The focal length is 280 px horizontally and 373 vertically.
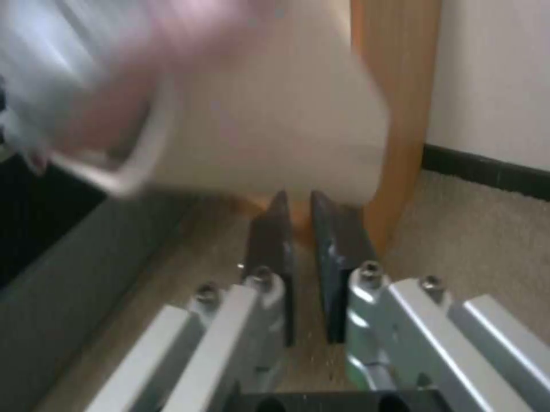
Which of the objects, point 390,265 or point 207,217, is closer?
point 390,265

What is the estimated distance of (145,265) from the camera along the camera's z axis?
742 millimetres

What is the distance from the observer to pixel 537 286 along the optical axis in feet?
1.663

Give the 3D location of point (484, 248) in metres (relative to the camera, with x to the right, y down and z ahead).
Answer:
(0.436, 0.069, 0.570)

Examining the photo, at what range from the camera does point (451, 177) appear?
2.248ft

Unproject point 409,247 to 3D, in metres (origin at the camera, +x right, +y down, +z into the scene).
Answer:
(0.296, 0.072, 0.609)

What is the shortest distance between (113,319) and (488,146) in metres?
0.922

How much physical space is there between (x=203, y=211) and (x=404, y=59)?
58.2cm

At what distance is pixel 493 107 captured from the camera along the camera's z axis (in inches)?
22.35

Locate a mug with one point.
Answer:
(269, 115)

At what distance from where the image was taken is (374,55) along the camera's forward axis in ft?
1.180

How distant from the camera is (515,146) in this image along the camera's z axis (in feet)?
1.892

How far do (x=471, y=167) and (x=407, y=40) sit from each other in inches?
13.93

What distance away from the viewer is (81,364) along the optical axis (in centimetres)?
59.7

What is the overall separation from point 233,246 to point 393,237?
0.389 metres

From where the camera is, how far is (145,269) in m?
0.737

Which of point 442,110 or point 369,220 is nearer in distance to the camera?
point 369,220
